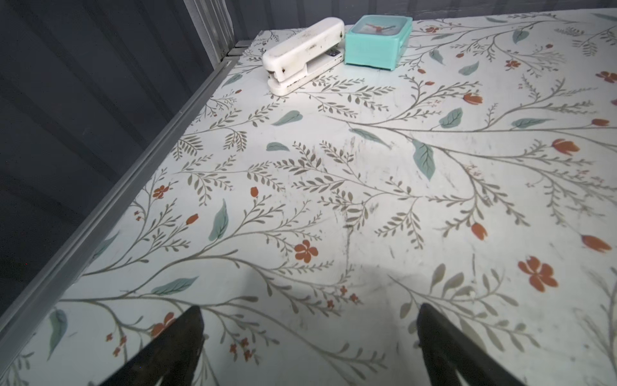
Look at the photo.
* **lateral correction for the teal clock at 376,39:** Right: 7.1 cm.
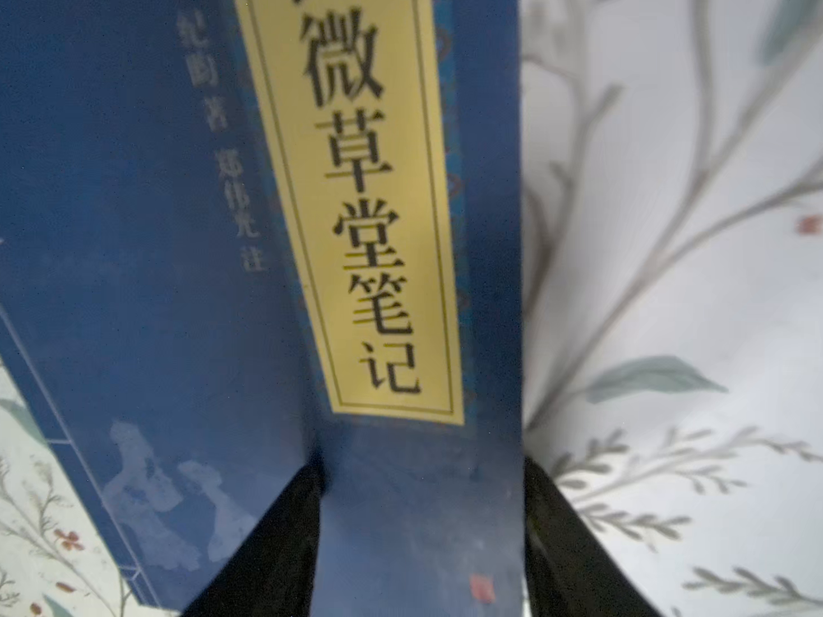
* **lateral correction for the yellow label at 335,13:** Left: 1.5 cm.
